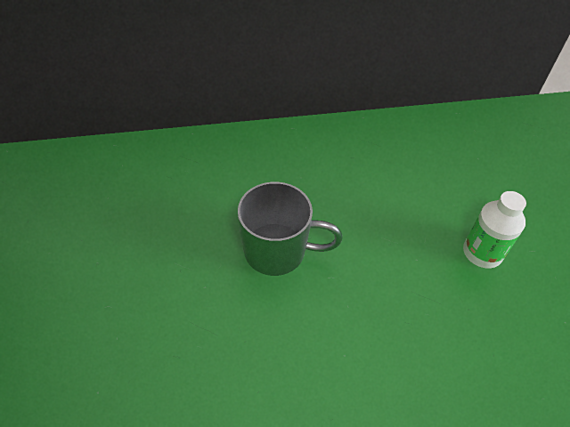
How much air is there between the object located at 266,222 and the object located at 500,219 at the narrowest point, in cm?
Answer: Roughly 17.5 cm
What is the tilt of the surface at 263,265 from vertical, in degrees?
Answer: Roughly 4°
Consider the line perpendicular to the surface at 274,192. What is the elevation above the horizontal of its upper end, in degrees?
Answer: Roughly 2°
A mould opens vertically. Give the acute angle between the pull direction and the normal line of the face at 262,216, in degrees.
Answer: Roughly 86°
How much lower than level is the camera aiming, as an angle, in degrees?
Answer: Roughly 52°
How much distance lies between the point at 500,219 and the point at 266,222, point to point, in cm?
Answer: Roughly 30.3 cm
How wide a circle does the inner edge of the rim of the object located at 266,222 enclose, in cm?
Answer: Roughly 8.7 cm
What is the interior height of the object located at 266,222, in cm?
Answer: Roughly 8.2 cm
